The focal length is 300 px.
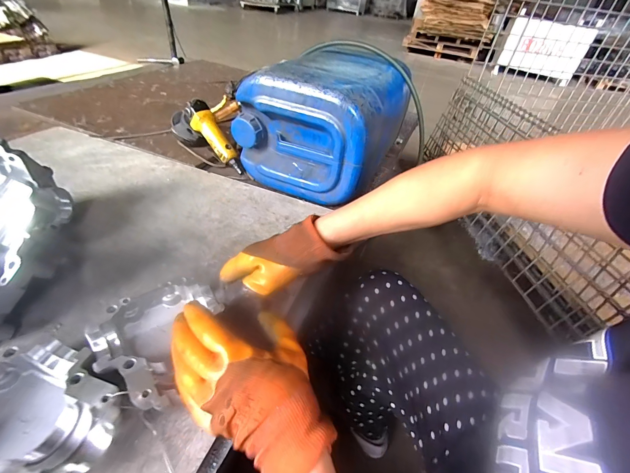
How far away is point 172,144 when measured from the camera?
0.762 metres

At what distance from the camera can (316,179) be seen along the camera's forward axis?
614 millimetres

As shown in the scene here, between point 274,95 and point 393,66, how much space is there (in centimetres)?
34.0

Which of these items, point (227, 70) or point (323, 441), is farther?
point (227, 70)

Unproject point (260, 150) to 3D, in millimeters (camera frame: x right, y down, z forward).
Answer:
(-118, -187, 656)

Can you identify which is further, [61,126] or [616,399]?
[61,126]

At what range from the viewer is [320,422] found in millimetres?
237

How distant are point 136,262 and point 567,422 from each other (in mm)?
509

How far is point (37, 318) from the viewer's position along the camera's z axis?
0.380 metres

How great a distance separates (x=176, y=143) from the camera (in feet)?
2.504

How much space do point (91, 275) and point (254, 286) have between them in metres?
0.274

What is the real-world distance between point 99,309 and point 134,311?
7.1cm

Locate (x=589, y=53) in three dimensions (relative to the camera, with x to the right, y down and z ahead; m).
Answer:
(1.164, -0.778, 1.276)

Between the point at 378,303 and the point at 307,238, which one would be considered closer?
the point at 307,238

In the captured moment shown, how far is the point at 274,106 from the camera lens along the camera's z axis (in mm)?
551

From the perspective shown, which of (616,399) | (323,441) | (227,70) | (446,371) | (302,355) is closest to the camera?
(616,399)

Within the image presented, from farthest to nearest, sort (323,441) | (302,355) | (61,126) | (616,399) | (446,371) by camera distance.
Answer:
(61,126), (446,371), (302,355), (323,441), (616,399)

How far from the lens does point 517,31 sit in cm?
124.9

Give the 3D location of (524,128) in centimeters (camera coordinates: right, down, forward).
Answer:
(66.7, -34.4, 96.0)

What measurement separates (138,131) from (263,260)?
0.698 metres

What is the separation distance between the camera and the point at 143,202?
22.61 inches

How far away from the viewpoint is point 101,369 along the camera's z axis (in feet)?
0.990

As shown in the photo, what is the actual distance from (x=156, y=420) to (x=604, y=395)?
36.2 centimetres
